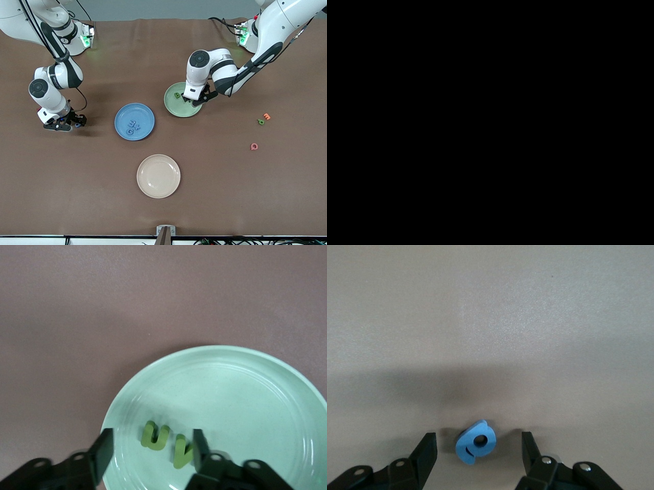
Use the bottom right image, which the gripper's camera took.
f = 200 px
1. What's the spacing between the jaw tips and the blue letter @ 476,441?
Straight-line range from the fingertips to the blue letter @ 476,441: 0.006 m.
